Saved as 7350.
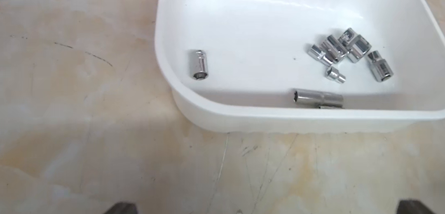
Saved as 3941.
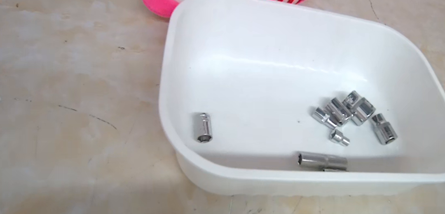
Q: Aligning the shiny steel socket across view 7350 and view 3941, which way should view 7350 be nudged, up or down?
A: down
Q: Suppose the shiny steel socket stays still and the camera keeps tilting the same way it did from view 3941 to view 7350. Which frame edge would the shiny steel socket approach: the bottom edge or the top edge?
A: the top edge
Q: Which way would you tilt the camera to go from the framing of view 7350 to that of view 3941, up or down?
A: up
